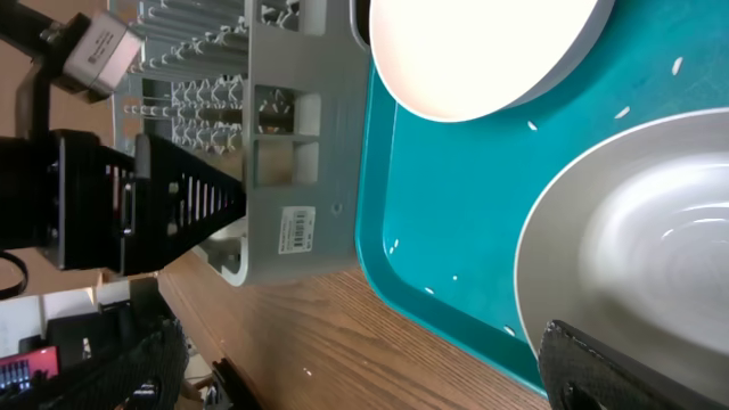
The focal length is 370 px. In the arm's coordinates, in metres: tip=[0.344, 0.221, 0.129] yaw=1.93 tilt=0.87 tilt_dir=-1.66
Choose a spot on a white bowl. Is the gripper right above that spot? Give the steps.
White bowl: pixel (472, 55)
Where the gripper would land: (514, 275)
Gap right in the image ~ -0.046 m
Gap up in the image ~ 0.107 m
Image right, in the arm's axes = (cos(yaw), sin(yaw)) = (cos(1.93), sin(1.93)) = (-0.352, 0.936)
Image up, in the arm's axes = (-sin(yaw), cos(yaw)) = (-0.936, -0.352)
Move = gap right * image right + gap up * image up = -0.046 * (-0.352, 0.936) + 0.107 * (-0.936, -0.352) = (-0.084, -0.081) m
Target = tip + move = (0.344, 0.221) + (-0.084, -0.081) = (0.260, 0.140) m
Distance to move = sqrt((-0.084)**2 + (-0.081)**2) = 0.117 m
Lined up (within 0.02 m)? 0.117 >= 0.02, so no
